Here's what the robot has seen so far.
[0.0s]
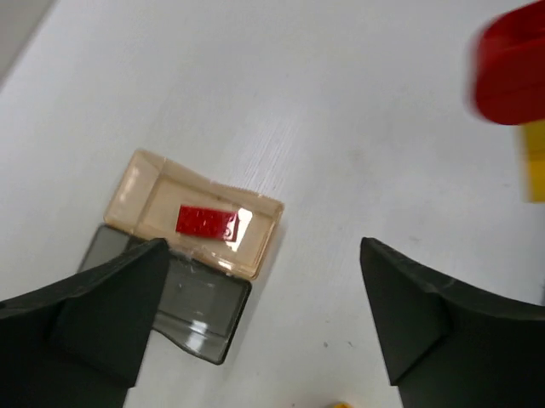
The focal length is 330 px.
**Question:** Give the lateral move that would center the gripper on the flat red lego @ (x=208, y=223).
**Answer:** left 0.066 m

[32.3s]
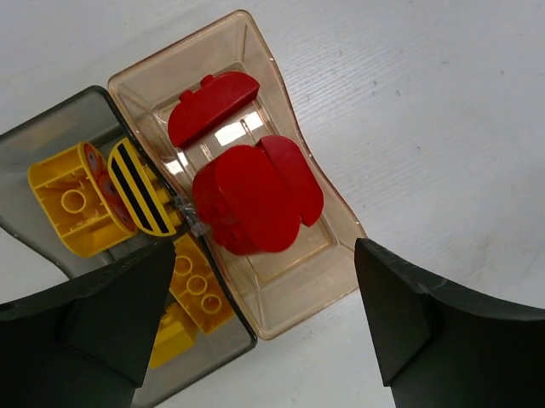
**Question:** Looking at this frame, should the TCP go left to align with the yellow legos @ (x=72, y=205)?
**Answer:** yes

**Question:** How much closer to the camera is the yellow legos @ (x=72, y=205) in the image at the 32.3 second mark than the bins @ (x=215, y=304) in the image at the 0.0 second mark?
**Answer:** 0.184 m

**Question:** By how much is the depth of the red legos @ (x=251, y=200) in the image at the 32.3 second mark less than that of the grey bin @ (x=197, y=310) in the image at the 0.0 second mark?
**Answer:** 0.191 m

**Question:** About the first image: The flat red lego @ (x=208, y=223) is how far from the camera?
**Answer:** around 0.362 m

